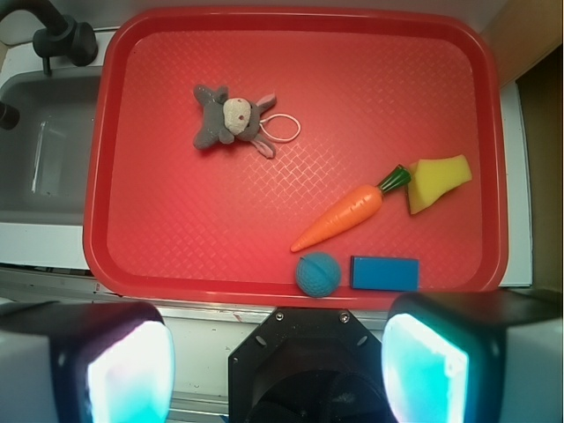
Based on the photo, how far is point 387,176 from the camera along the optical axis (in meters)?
0.279

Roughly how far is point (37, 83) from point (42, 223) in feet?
0.555

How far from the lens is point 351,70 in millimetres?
304

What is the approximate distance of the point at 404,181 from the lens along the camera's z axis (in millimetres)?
273

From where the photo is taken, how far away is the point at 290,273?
28.6 centimetres

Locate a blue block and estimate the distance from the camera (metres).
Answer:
(384, 272), 0.269 metres

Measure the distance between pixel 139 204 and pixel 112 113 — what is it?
103 mm

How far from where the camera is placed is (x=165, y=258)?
29.2 cm

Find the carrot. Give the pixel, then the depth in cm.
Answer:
[342,214], 27.4 cm

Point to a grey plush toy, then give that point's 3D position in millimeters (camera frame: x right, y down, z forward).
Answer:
(231, 120), at (-34, -88, 268)

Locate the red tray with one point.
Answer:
(176, 255)

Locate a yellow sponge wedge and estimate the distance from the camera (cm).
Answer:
(437, 178), 25.7 cm

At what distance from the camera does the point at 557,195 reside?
0.253 metres

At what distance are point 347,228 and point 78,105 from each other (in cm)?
32.2

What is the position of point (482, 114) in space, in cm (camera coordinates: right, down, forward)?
(22.6, -10.7, 28.9)

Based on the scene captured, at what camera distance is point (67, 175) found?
307mm

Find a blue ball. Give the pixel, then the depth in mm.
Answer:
(319, 274), 249 mm

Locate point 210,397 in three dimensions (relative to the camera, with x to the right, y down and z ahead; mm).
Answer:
(-57, 180, 278)

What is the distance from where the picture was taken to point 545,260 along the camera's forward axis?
0.864 ft
